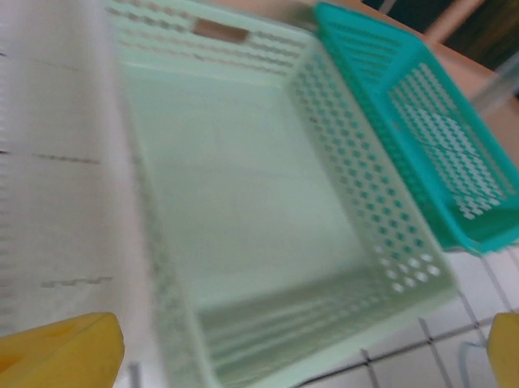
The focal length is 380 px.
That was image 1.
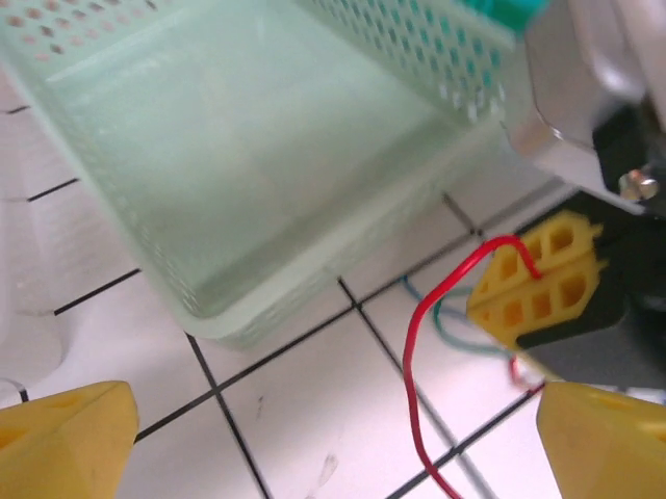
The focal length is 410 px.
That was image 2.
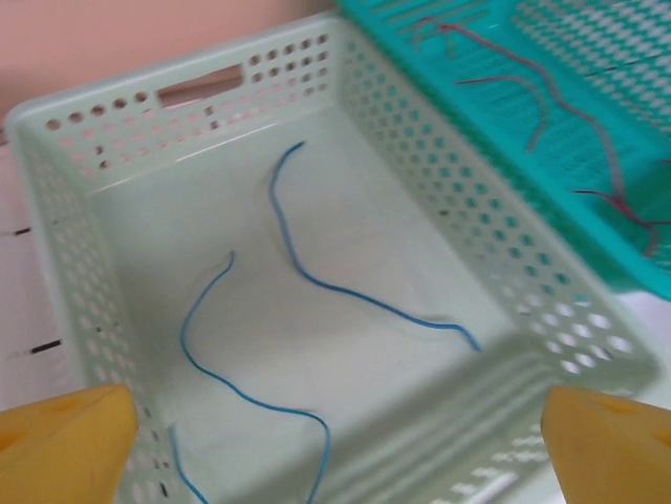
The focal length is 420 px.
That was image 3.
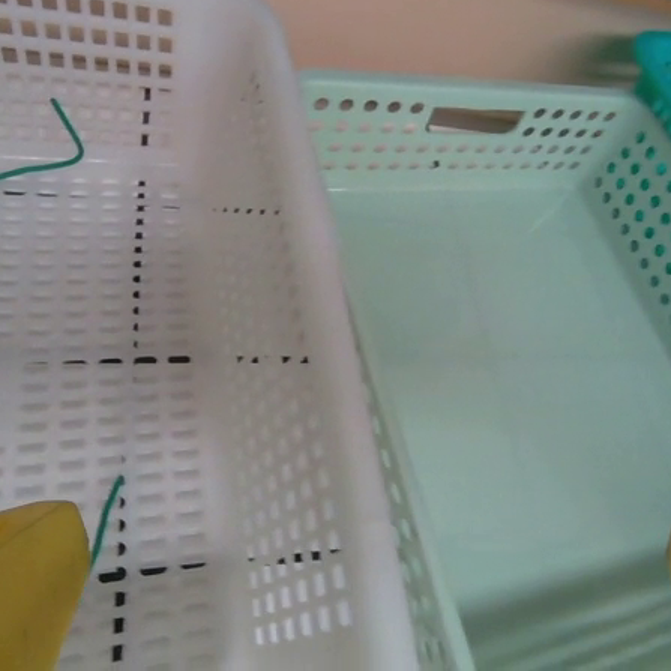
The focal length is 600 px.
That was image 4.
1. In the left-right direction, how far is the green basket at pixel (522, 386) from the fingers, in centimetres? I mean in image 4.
My estimate is 8.8 cm right.
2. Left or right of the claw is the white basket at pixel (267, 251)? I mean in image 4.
Left, I think.
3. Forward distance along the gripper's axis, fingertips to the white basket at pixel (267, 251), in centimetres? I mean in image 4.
About 17.5 cm.
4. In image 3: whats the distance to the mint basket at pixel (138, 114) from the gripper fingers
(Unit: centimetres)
28.9 cm.
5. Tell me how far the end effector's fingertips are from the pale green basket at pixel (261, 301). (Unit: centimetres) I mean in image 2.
The pale green basket at pixel (261, 301) is 9.3 cm away.
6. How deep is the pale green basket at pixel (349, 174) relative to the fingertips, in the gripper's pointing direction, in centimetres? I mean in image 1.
I'd say 32.5 cm.
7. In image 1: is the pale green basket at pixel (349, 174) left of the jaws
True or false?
False.
